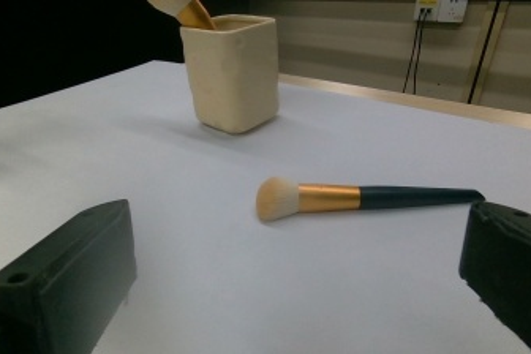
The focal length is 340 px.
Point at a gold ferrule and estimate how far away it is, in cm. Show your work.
Location: (324, 198)
Endpoints: (299, 197), (359, 197)
Apparent size = 359 - 299 = 60 px
True size: about 4.5 cm
Depth = focal length * true size / apparent size = 340 * 4.5 / 60 = 25.5 cm
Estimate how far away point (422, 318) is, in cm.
18.5
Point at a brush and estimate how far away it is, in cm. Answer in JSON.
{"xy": [286, 198], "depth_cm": 25.1}
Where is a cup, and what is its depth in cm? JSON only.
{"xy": [231, 52], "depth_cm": 32.6}
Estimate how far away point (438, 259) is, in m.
0.218
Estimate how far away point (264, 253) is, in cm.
23.3
